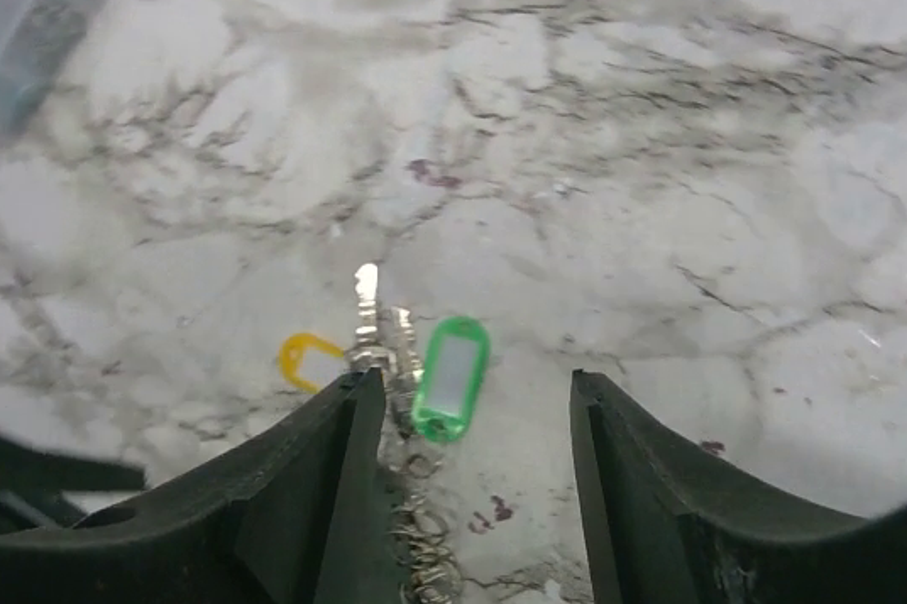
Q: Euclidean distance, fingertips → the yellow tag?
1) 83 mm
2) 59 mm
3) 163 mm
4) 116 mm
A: 3
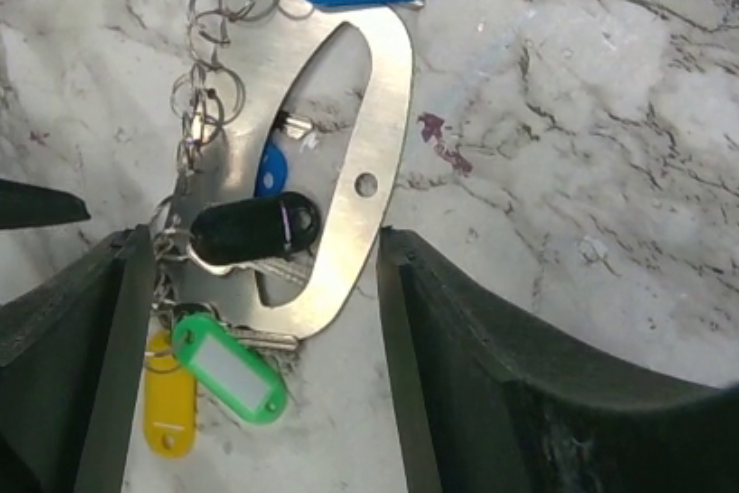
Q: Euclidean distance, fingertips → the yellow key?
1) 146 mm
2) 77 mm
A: 1
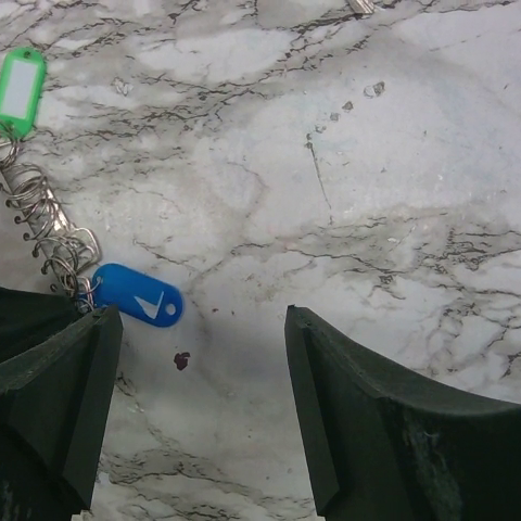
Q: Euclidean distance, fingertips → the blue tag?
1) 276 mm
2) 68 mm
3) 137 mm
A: 2
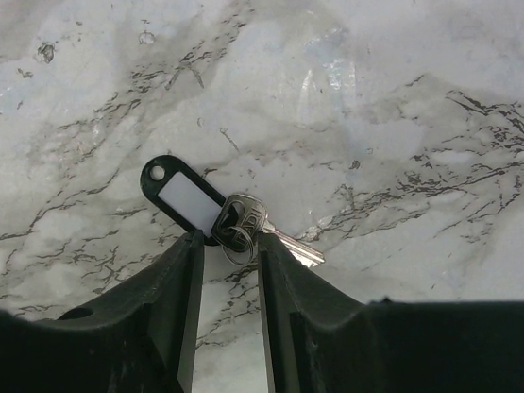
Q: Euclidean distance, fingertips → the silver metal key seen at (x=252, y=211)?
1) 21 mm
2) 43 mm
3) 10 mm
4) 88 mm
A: 1
